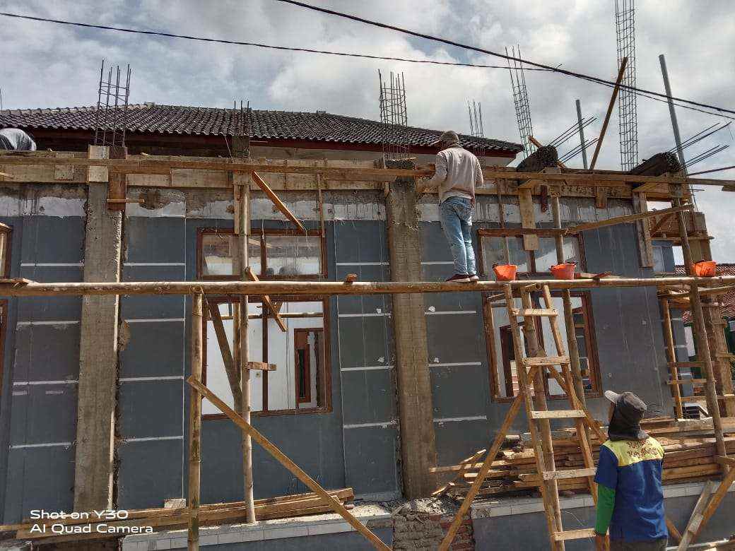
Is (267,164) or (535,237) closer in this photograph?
(267,164)

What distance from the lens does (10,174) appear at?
24.6 feet

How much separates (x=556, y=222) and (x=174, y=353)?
6.75m

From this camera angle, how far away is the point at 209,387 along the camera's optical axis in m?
10.4

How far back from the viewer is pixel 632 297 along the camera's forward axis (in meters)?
9.18

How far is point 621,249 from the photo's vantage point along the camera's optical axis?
9.39 meters

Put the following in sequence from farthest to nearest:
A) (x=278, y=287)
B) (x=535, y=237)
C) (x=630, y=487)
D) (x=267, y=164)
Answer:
1. (x=535, y=237)
2. (x=267, y=164)
3. (x=278, y=287)
4. (x=630, y=487)

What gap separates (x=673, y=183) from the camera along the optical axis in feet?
29.1

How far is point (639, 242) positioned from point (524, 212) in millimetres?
2358

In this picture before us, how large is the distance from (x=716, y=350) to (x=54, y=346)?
41.3ft

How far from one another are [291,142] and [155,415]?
5.34m

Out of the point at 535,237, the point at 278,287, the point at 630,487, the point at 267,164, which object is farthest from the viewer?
the point at 535,237

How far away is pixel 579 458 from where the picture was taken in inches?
282

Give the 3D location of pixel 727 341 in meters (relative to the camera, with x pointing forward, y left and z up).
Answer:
(24.48, -17.25, -3.17)

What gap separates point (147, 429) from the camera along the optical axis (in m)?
7.19

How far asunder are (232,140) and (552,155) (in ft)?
18.0

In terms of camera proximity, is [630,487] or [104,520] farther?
[104,520]

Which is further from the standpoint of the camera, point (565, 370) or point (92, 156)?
point (92, 156)

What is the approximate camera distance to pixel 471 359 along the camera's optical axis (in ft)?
26.8

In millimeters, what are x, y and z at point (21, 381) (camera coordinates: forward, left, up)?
(7070, 4787, -1462)

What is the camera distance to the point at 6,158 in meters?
6.34

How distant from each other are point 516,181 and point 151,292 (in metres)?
6.44

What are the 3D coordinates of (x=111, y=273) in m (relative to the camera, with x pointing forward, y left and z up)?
(7.43, 3.72, 0.04)
